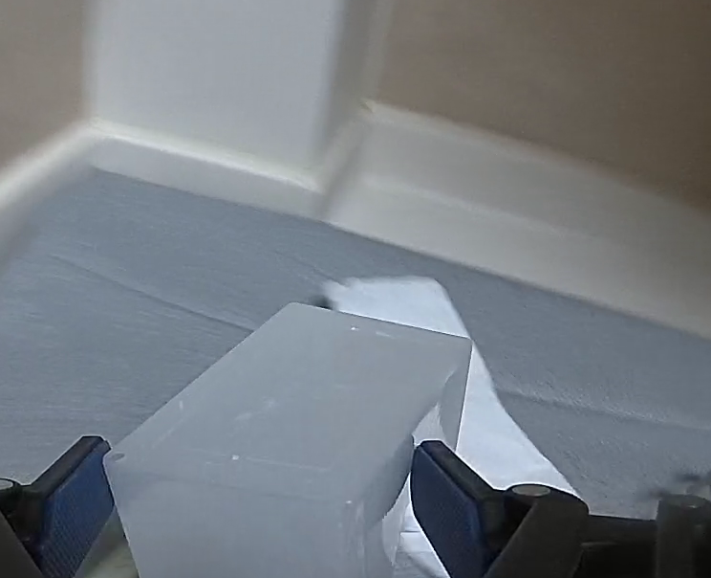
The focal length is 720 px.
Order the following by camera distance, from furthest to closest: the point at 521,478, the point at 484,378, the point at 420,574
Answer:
the point at 484,378 > the point at 521,478 > the point at 420,574

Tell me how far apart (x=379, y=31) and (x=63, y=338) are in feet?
1.052

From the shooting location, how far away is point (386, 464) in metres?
0.132

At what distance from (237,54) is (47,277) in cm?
16.4

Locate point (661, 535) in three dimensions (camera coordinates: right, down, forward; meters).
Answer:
(0.043, 0.034, 0.089)

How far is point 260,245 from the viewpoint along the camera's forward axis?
394 millimetres

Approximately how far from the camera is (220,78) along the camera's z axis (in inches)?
15.59

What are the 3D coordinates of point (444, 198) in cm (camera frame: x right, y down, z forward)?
(6.9, -6.9, 54.5)

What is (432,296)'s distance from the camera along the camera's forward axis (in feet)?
1.243

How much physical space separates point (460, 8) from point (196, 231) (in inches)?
10.04

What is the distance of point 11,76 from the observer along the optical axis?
12.87 inches

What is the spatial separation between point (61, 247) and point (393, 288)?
17.7cm

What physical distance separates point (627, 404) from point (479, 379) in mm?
87

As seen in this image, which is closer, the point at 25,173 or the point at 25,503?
the point at 25,503

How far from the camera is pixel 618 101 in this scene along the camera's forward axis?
0.494 m

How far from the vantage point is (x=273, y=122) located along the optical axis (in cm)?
40.5

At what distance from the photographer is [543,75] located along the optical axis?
497mm

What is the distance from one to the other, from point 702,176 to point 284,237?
334 millimetres

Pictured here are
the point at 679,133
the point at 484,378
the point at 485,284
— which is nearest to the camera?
the point at 484,378

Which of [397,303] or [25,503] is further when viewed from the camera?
[397,303]

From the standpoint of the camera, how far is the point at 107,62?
40.1 centimetres

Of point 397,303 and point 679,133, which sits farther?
point 679,133

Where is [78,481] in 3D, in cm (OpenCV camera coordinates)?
(-4.8, 3.4, 11.5)
